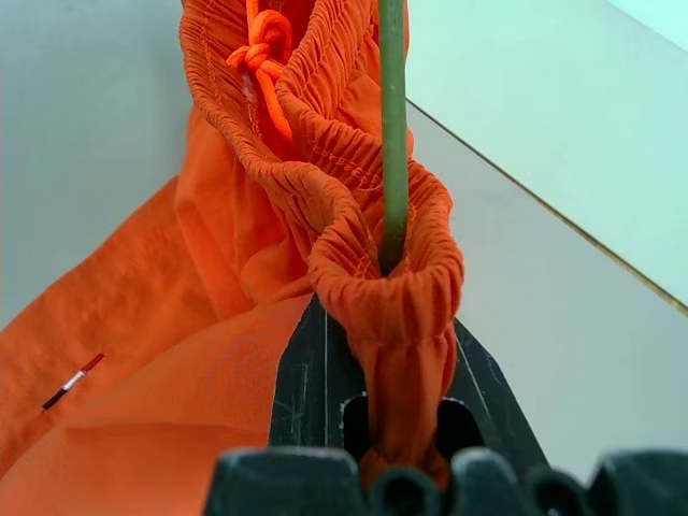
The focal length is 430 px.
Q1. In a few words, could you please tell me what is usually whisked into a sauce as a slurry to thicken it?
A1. Cornstarch mixed with cold water

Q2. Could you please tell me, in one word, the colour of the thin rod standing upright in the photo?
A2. Green

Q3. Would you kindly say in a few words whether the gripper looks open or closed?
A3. Closed, pinching the fabric

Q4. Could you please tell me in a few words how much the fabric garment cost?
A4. Can't tell from the photo

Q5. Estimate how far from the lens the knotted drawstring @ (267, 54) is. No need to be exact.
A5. About 14 centimeters

